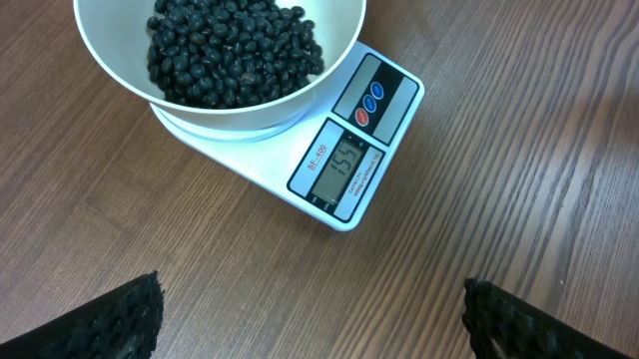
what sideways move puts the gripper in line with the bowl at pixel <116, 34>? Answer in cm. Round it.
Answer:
I'd say 13 centimetres to the left.
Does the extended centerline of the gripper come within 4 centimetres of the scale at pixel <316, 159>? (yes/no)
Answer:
Yes.
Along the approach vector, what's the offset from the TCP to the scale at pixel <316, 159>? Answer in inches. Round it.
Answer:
About 6 inches, forward only.
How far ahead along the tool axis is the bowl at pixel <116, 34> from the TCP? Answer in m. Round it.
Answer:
Looks like 0.15 metres.
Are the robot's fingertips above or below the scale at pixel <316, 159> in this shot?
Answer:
In the shot, the robot's fingertips are below the scale at pixel <316, 159>.
